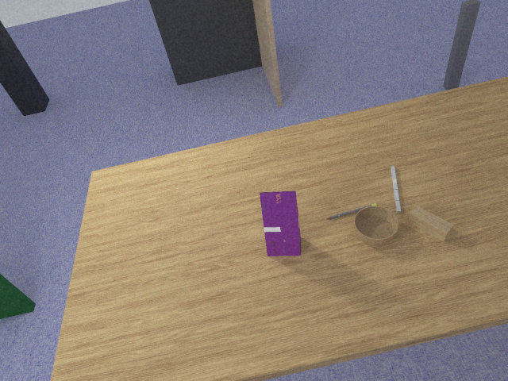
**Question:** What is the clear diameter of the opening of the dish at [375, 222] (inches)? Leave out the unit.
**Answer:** 4

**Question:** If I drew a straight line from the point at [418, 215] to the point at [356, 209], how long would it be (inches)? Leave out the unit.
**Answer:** 5

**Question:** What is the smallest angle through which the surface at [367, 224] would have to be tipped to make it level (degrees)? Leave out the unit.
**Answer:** 0

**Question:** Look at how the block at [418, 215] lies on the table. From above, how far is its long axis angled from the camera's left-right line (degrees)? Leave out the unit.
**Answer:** 47

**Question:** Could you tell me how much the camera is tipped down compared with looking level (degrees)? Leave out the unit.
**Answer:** 46

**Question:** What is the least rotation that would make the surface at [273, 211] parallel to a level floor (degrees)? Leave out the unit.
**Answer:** 72

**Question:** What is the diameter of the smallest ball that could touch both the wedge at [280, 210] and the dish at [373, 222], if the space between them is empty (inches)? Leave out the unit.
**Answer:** 5

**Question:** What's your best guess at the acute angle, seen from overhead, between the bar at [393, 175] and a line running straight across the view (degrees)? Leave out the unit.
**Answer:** 81

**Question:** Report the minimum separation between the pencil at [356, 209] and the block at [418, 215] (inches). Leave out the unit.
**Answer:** 3

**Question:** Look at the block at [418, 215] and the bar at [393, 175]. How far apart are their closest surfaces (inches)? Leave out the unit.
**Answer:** 1

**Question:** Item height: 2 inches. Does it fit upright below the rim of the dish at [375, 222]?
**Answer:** no

